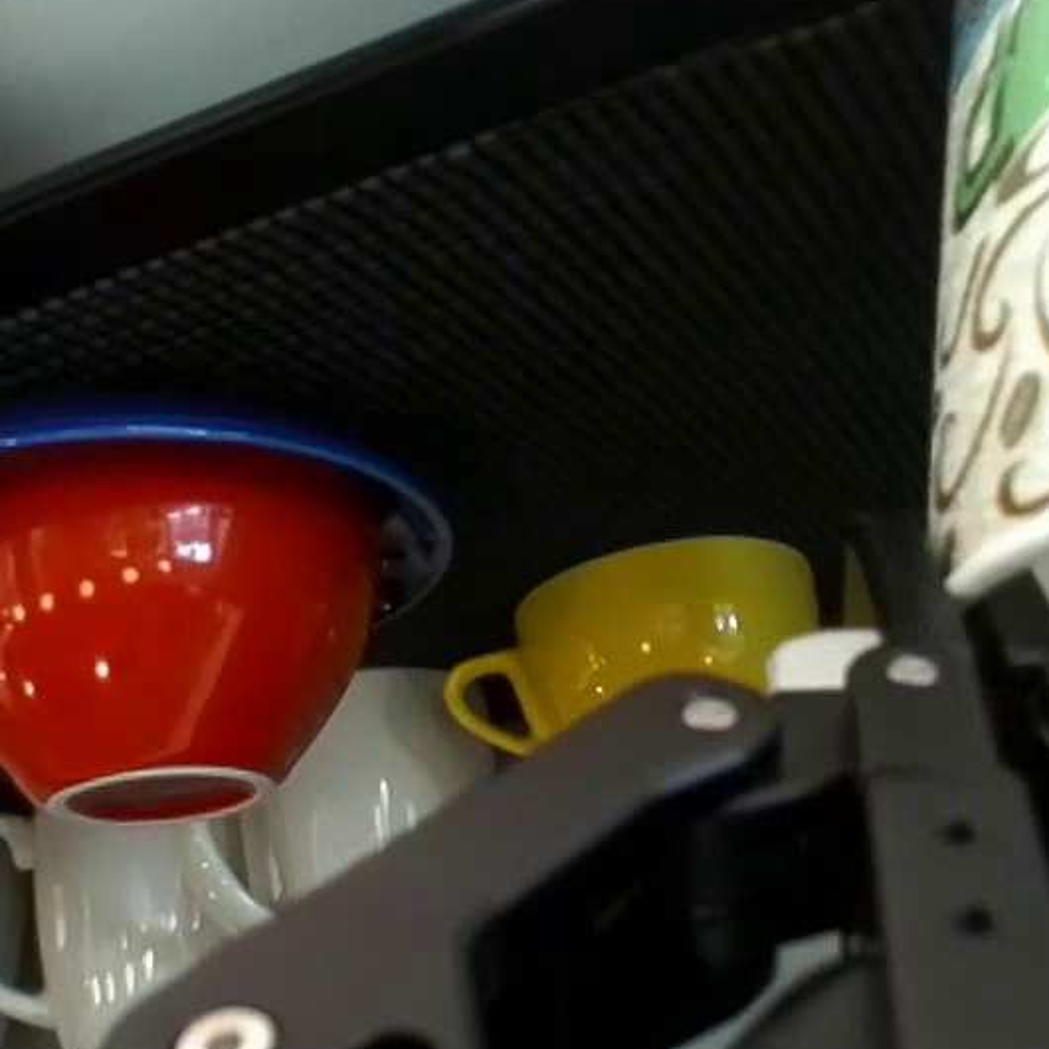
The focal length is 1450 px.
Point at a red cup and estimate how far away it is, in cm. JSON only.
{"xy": [133, 594], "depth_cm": 27.5}
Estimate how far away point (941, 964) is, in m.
0.084
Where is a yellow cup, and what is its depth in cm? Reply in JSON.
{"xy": [687, 604], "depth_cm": 40.9}
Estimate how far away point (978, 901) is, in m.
0.091
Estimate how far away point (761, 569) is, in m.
0.415
